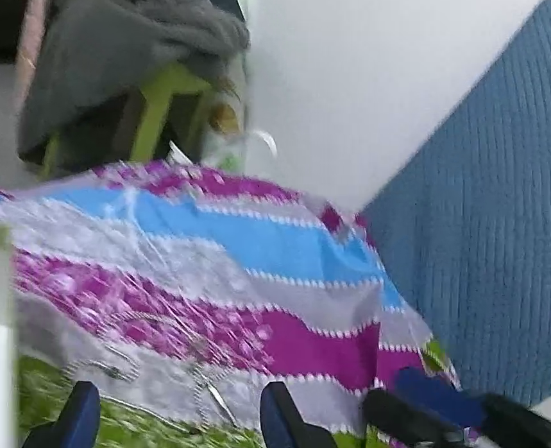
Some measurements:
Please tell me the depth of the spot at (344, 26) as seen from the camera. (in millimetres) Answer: Roughly 665 millimetres.
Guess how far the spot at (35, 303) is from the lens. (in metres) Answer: Close to 0.227 metres.
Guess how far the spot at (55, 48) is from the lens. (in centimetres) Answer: Close to 63.7 centimetres.
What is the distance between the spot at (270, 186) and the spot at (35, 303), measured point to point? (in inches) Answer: 12.2 inches or so.
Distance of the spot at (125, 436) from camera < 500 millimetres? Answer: Yes
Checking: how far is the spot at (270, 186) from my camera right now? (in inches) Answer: It's about 18.8 inches away.
